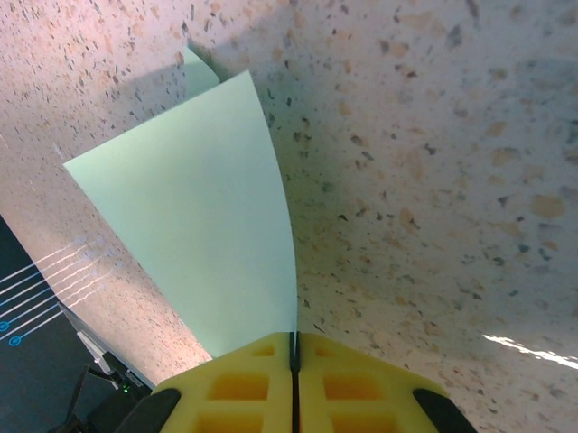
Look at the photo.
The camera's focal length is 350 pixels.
Quick one: depth of the spot at pixel (303, 152) (cm)? Round it. 8 cm
Depth reading at the spot at pixel (434, 178) (cm)? Round it. 6 cm
What is the depth value of the spot at pixel (15, 209) (cm)? Round it. 42 cm
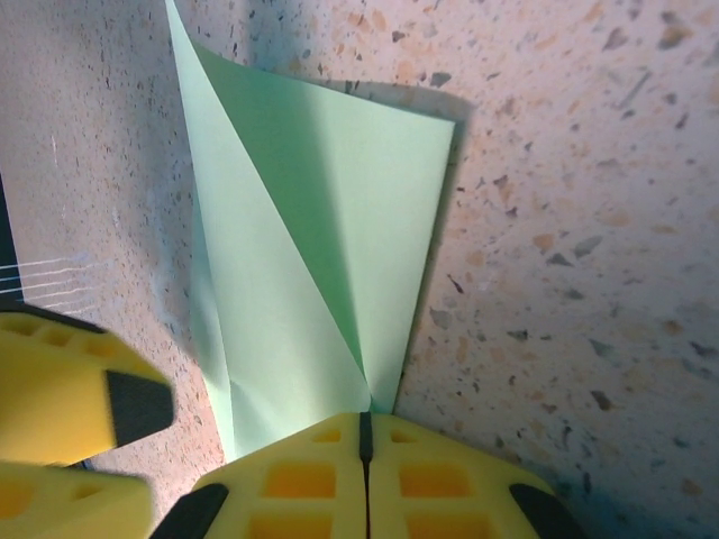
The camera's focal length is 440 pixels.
Quick one: depth of the spot at pixel (418, 478) (cm)? Round it. 7 cm
Depth reading at the spot at pixel (370, 138) (cm)? Round it. 8 cm
What is the depth value of the spot at pixel (237, 267) (cm)? Round it. 12 cm
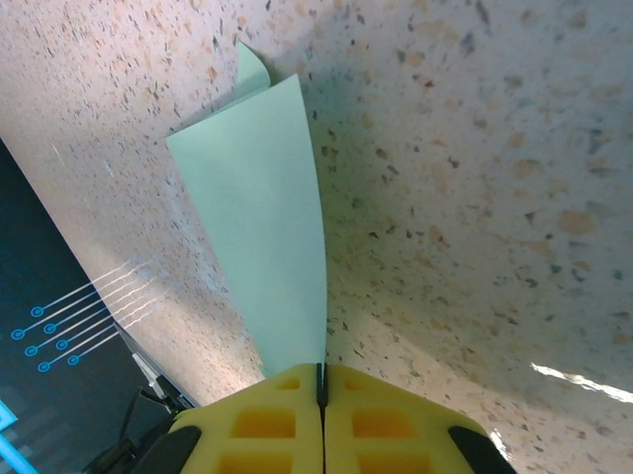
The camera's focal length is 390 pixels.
Quick one: depth of the spot at pixel (261, 284) (cm)? Round it. 14 cm
Depth reading at the spot at pixel (379, 372) (cm)? Round it. 12 cm
What is the depth value of the spot at pixel (369, 106) (cm)? Round it. 7 cm
